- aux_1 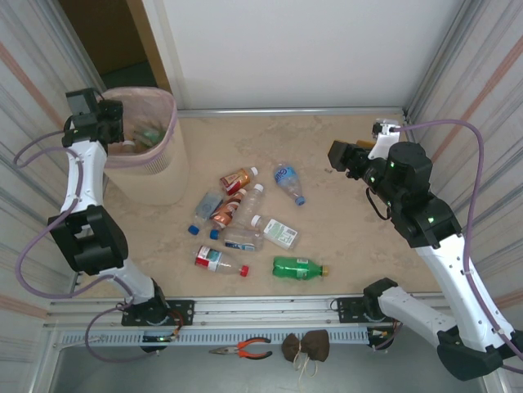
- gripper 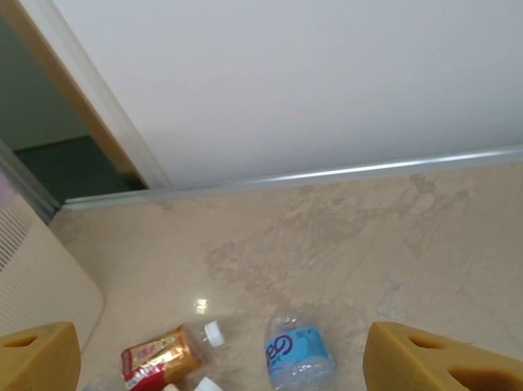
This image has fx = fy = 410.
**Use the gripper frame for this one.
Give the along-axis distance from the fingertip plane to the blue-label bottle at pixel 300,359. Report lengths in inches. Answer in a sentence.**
Along the gripper's pointing direction, the blue-label bottle at pixel 300,359 lies ahead of the fingertips by 9.5 inches.

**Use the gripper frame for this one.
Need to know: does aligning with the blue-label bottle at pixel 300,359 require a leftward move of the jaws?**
no

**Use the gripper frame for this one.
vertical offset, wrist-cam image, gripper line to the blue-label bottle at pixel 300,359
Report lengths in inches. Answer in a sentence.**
The up/down move of the end effector in its own frame that lines it up with the blue-label bottle at pixel 300,359 is 11.0 inches down.

